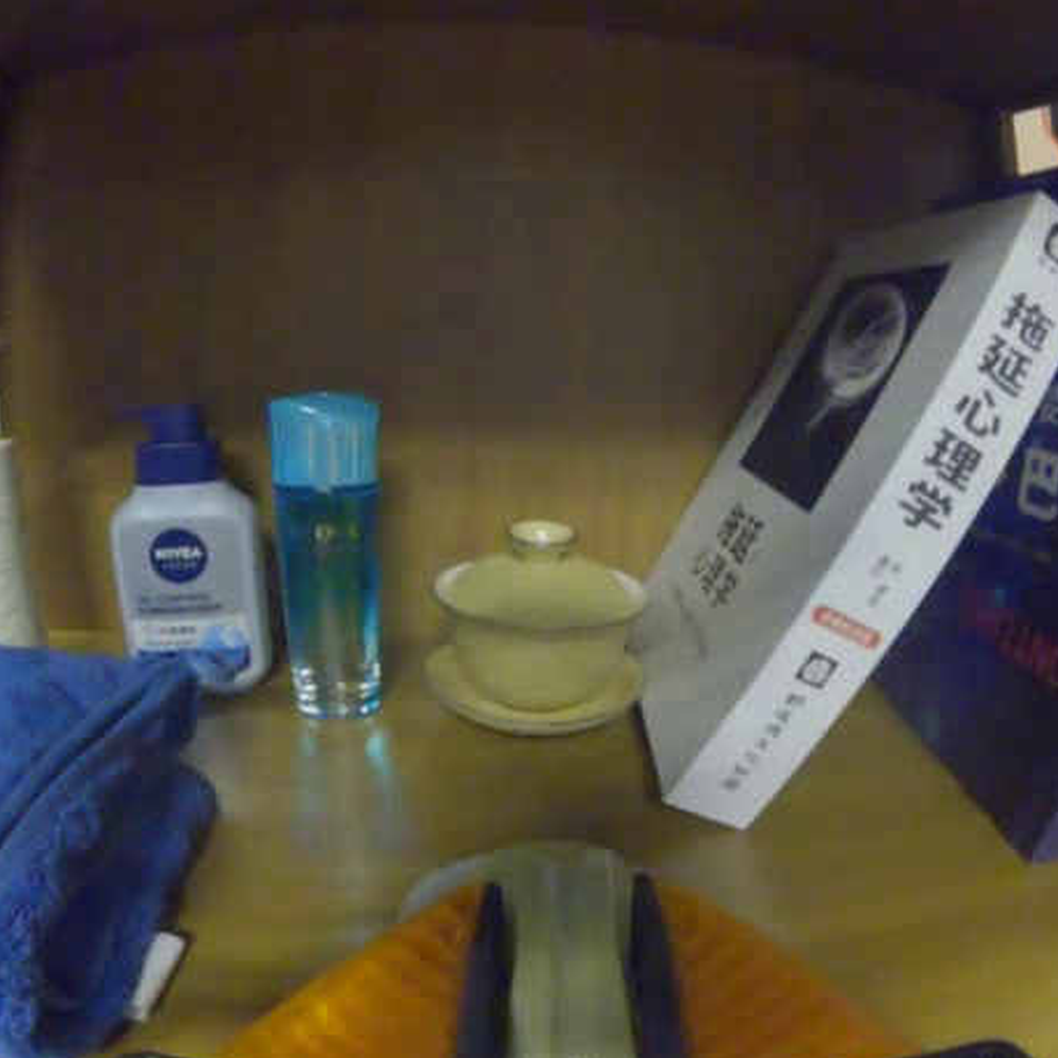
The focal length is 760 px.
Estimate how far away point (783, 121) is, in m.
0.29
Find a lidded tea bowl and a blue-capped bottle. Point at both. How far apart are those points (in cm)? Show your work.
Lidded tea bowl: at (539, 632), depth ≈ 25.9 cm
Blue-capped bottle: at (325, 546), depth ≈ 26.9 cm
Gap in the image plane ≈ 8.7 cm
Depth gap = 26.9 - 25.9 = 1.0 cm
Straight-line distance = √(gap in the image plane² + depth gap²) = √(8.7² + 1.0²) = 8.8 cm
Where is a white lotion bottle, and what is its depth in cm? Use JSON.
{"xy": [191, 562], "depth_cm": 27.7}
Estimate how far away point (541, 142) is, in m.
0.29
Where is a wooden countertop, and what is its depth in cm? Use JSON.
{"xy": [367, 824], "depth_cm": 23.2}
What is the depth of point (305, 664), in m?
0.29
